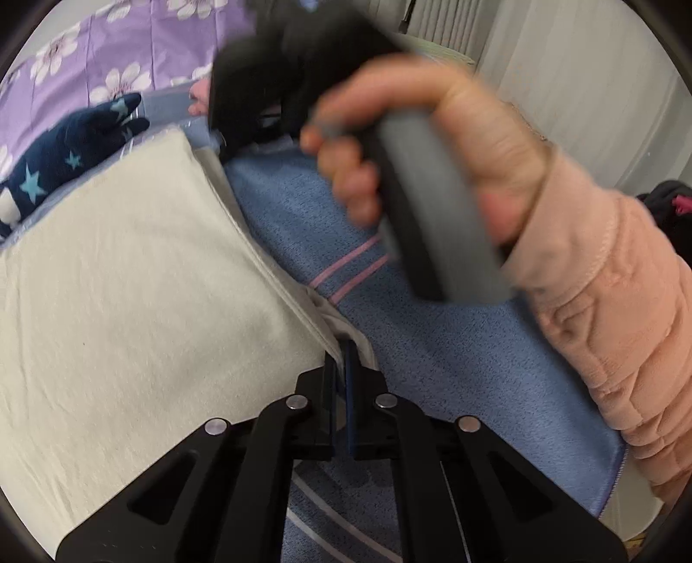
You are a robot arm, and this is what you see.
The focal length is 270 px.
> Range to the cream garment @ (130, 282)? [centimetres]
Somewhere near 11.4 cm.
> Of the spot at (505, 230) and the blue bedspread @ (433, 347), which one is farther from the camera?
The blue bedspread @ (433, 347), it's more distant.
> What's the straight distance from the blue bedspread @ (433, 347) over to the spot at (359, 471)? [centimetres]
~7.2 cm
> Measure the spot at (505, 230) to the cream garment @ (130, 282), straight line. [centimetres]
Roughly 18.3 cm in a straight line.
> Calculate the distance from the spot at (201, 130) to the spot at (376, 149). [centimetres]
~23.0 cm
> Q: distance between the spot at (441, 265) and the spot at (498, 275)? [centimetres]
Roughly 2.3 cm in a straight line.
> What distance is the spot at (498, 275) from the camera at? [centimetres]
That's 8.8 cm.
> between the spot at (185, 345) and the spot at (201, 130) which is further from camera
That's the spot at (201, 130).
